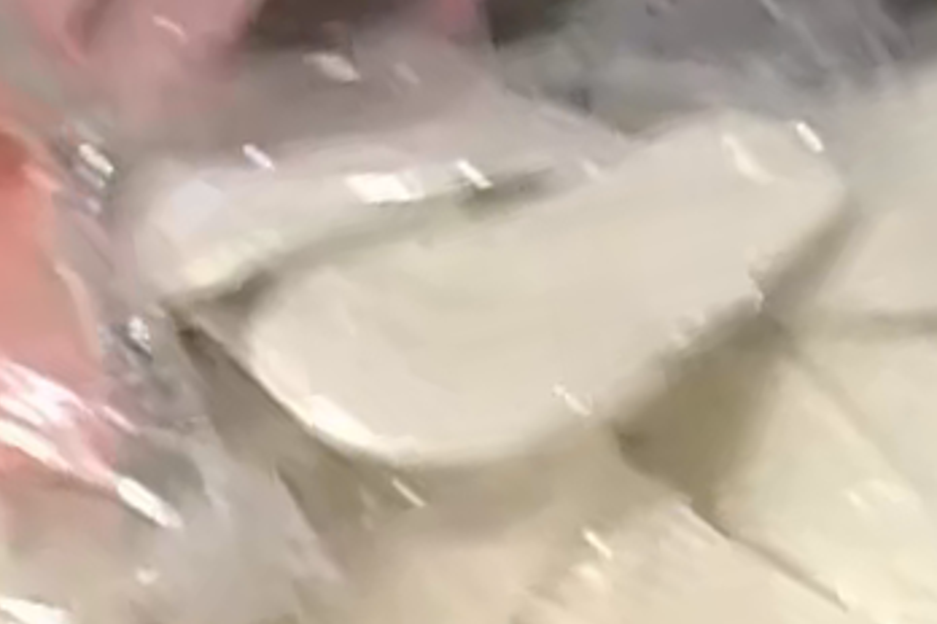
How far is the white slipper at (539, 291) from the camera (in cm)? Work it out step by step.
Opposite edges: (276, 403), (843, 183)
Physical size across the view ≈ 22.1 cm
Apparent size = √((843 − 276)² + (403 − 183)²) = 608 px
Focal length ≈ 1970 px
Depth = focal length × physical size / apparent size = 1970 × 22.1 / 608 = 71.6 cm
